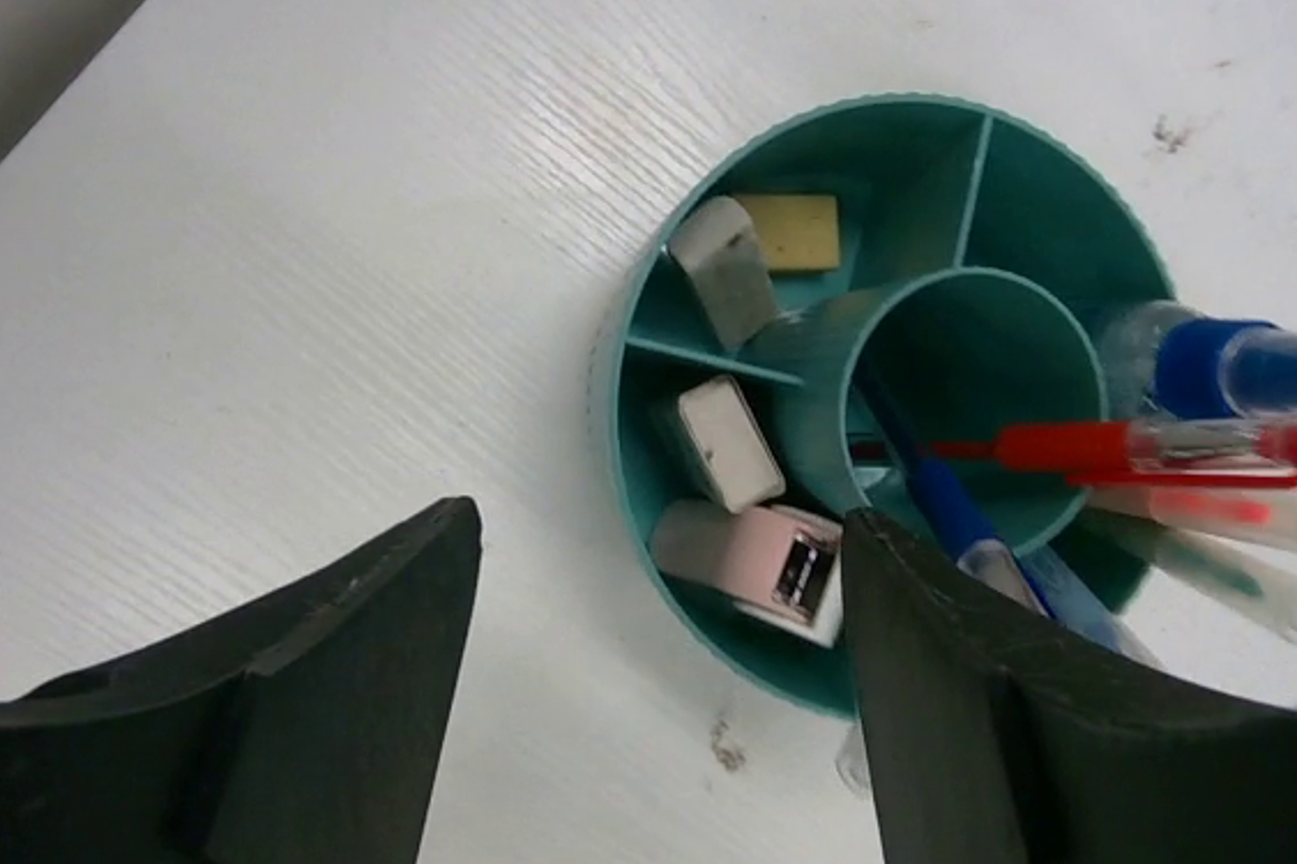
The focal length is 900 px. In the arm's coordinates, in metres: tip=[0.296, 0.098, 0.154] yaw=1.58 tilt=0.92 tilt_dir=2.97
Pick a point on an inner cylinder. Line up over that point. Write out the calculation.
Inner cylinder: at (818, 362)
Going straight down, the gripper lands at: (569, 475)
Gap right in the image ≈ 0.043 m
Gap up in the image ≈ 0.030 m
Image right, in the arm's axes = (cos(yaw), sin(yaw)) = (cos(1.58), sin(1.58)) = (-0.009, 1.000)
Image up, in the arm's axes = (-sin(yaw), cos(yaw)) = (-1.000, -0.009)
Move = gap right × image right + gap up × image up = 0.043 × (-0.009, 1.000) + 0.030 × (-1.000, -0.009) = (-0.030, 0.043) m
Goal = tip + move = (0.296, 0.098) + (-0.030, 0.043) = (0.266, 0.141) m
Length of the move = √((-0.030)² + 0.043²) = 0.052 m
Lined up before the move (within 0.02 m)? 0.052 ≥ 0.02, so no
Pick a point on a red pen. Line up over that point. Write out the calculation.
Red pen: at (1125, 450)
Going straight down, the gripper lands at: (569, 475)
Gap right in the image ≈ 0.097 m
Gap up in the image ≈ 0.011 m
Image right, in the arm's axes = (cos(yaw), sin(yaw)) = (cos(1.58), sin(1.58)) = (-0.009, 1.000)
Image up, in the arm's axes = (-sin(yaw), cos(yaw)) = (-1.000, -0.009)
Move = gap right × image right + gap up × image up = 0.097 × (-0.009, 1.000) + 0.011 × (-1.000, -0.009) = (-0.012, 0.097) m
Goal = tip + move = (0.296, 0.098) + (-0.012, 0.097) = (0.284, 0.195) m
Length of the move = √((-0.012)² + 0.097²) = 0.098 m
Lined up before the move (within 0.02 m)? 0.098 ≥ 0.02, so no
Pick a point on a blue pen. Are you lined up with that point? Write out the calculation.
Blue pen: at (931, 491)
Going straight down, the gripper lands at: (569, 475)
Gap right in the image ≈ 0.068 m
Gap up in the image ≈ 0.001 m
Image right, in the arm's axes = (cos(yaw), sin(yaw)) = (cos(1.58), sin(1.58)) = (-0.009, 1.000)
Image up, in the arm's axes = (-sin(yaw), cos(yaw)) = (-1.000, -0.009)
Move = gap right × image right + gap up × image up = 0.068 × (-0.009, 1.000) + 0.001 × (-1.000, -0.009) = (-0.002, 0.068) m
Goal = tip + move = (0.296, 0.098) + (-0.002, 0.068) = (0.294, 0.166) m
Length of the move = √((-0.002)² + 0.068²) = 0.068 m
Lined up (within 0.02 m)? 0.068 ≥ 0.02, so no
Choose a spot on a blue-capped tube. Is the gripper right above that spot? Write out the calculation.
Blue-capped tube: at (1252, 372)
Going straight down, the gripper lands at: (569, 475)
Gap right in the image ≈ 0.107 m
Gap up in the image ≈ 0.026 m
Image right, in the arm's axes = (cos(yaw), sin(yaw)) = (cos(1.58), sin(1.58)) = (-0.009, 1.000)
Image up, in the arm's axes = (-sin(yaw), cos(yaw)) = (-1.000, -0.009)
Move = gap right × image right + gap up × image up = 0.107 × (-0.009, 1.000) + 0.026 × (-1.000, -0.009) = (-0.027, 0.107) m
Goal = tip + move = (0.296, 0.098) + (-0.027, 0.107) = (0.269, 0.205) m
Length of the move = √((-0.027)² + 0.107²) = 0.110 m
Lined up (within 0.02 m)? 0.110 ≥ 0.02, so no
